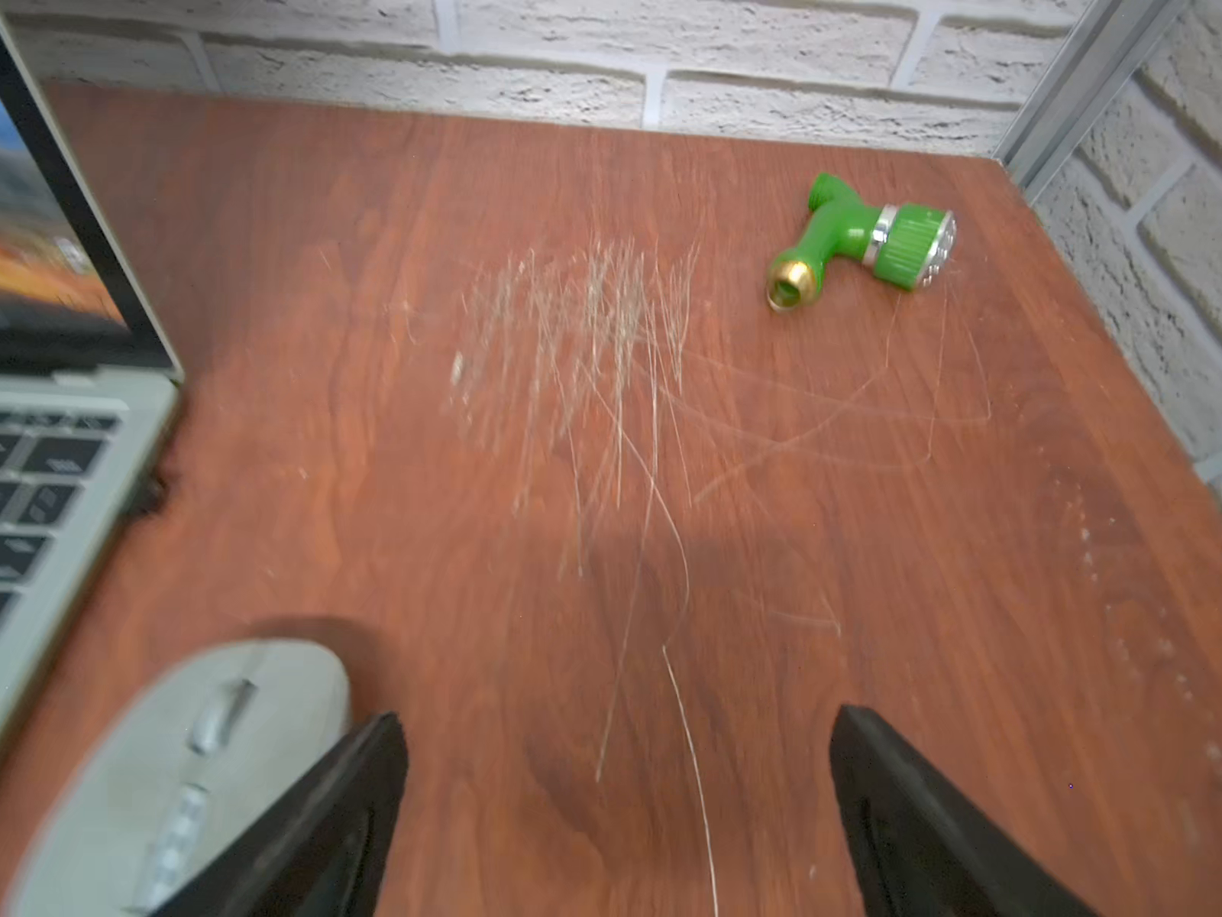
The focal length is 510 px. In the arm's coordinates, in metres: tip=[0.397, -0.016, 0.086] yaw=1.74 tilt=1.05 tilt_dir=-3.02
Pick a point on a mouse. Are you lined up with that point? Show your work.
Mouse: pixel (240, 714)
Going straight down, the gripper lands at: (600, 771)
Gap right in the picture: about -0.101 m
Gap up in the picture: about 0.010 m
Picture right, in the arm's axes = (cos(yaw), sin(yaw)) = (cos(1.74), sin(1.74)) = (-0.168, 0.986)
Picture up, in the arm's axes = (-sin(yaw), cos(yaw)) = (-0.986, -0.168)
Move = gap right * picture right + gap up * picture up = -0.101 * (-0.168, 0.986) + 0.010 * (-0.986, -0.168) = (0.007, -0.101) m
New position = tip + move = (0.397, -0.016) + (0.007, -0.101) = (0.404, -0.117) m
Distance to move = sqrt(0.007^2 + (-0.101)^2) = 0.101 m
Lined up (within 0.02 m)? 0.101 >= 0.02, so no
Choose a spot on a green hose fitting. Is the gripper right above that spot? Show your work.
Green hose fitting: pixel (897, 240)
Going straight down, the gripper lands at: (600, 771)
Gap right in the picture: about 0.148 m
Gap up in the picture: about 0.224 m
Picture right, in the arm's axes = (cos(yaw), sin(yaw)) = (cos(1.74), sin(1.74)) = (-0.168, 0.986)
Picture up, in the arm's axes = (-sin(yaw), cos(yaw)) = (-0.986, -0.168)
Move = gap right * picture right + gap up * picture up = 0.148 * (-0.168, 0.986) + 0.224 * (-0.986, -0.168) = (-0.246, 0.108) m
New position = tip + move = (0.397, -0.016) + (-0.246, 0.108) = (0.151, 0.092) m
Distance to move = sqrt((-0.246)^2 + 0.108^2) = 0.269 m
Lined up (within 0.02 m)? 0.269 >= 0.02, so no
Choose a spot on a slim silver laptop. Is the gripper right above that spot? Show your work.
Slim silver laptop: pixel (46, 374)
Going straight down, the gripper lands at: (600, 771)
Gap right in the picture: about -0.223 m
Gap up in the picture: about 0.123 m
Picture right, in the arm's axes = (cos(yaw), sin(yaw)) = (cos(1.74), sin(1.74)) = (-0.168, 0.986)
Picture up, in the arm's axes = (-sin(yaw), cos(yaw)) = (-0.986, -0.168)
Move = gap right * picture right + gap up * picture up = -0.223 * (-0.168, 0.986) + 0.123 * (-0.986, -0.168) = (-0.084, -0.241) m
New position = tip + move = (0.397, -0.016) + (-0.084, -0.241) = (0.313, -0.257) m
Distance to move = sqrt((-0.084)^2 + (-0.241)^2) = 0.255 m
Lined up (within 0.02 m)? 0.255 >= 0.02, so no
